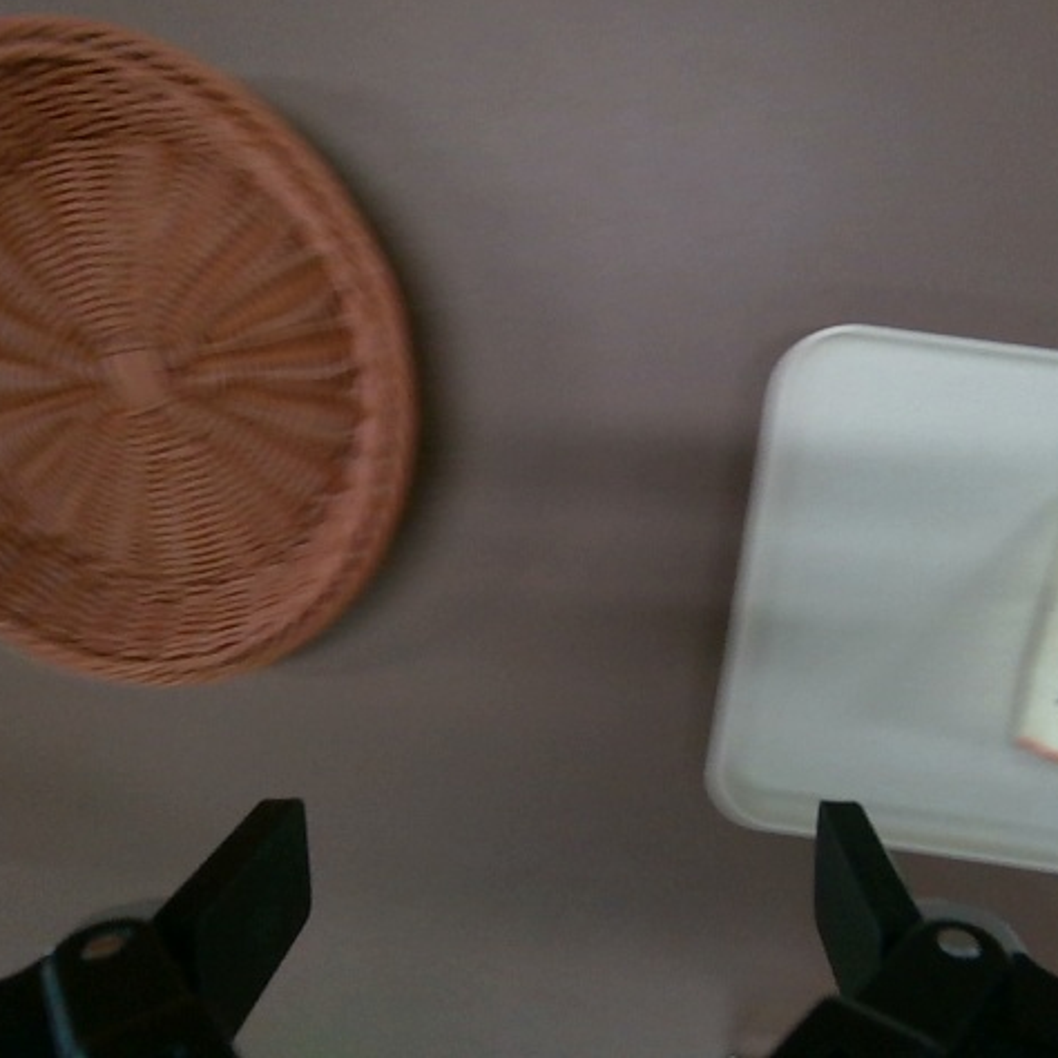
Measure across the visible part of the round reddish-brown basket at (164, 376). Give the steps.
Real size ≈ 28.0 cm
Edge pixels: (165, 47), (165, 681)
Size in pixels = 681 - 47 = 634 px
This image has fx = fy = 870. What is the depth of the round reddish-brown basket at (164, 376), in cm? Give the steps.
Depth = focal length · real size / size in pixels = 870 · 28.0 / 634 = 38.4 cm
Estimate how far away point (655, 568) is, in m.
0.440
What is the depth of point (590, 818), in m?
0.483
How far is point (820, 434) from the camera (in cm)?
41.1
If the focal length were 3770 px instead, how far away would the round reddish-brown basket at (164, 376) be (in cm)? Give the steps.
Depth = focal length · real size / size in pixels = 3770 · 28.0 / 634 = 166.5 cm
